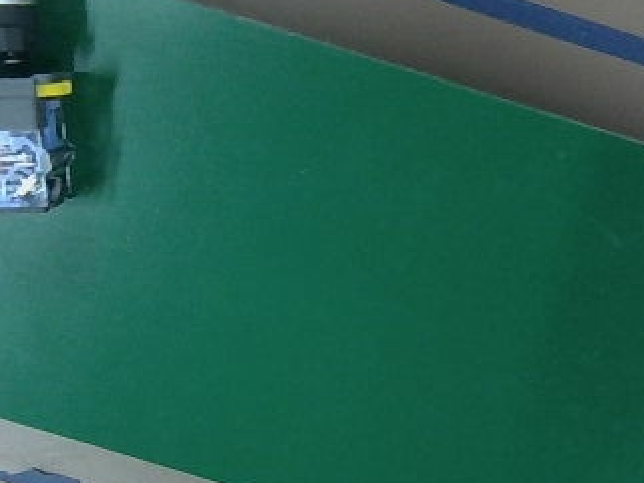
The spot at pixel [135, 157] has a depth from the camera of 30.9 cm.
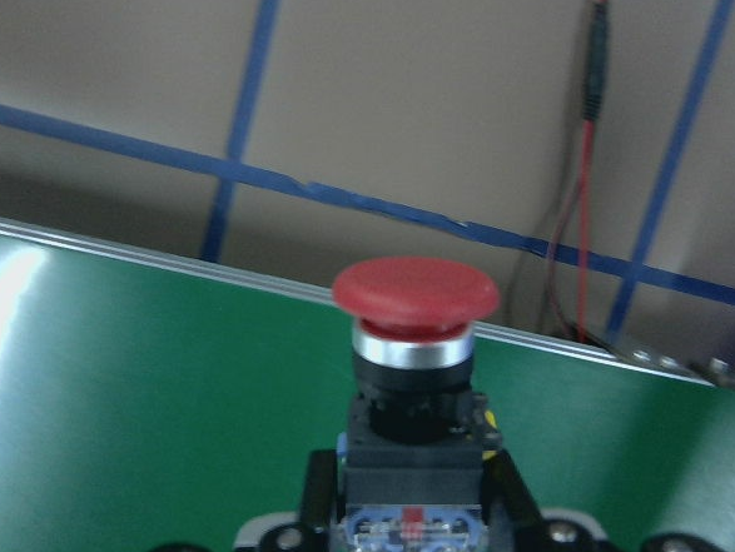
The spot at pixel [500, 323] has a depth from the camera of 33.9 cm.
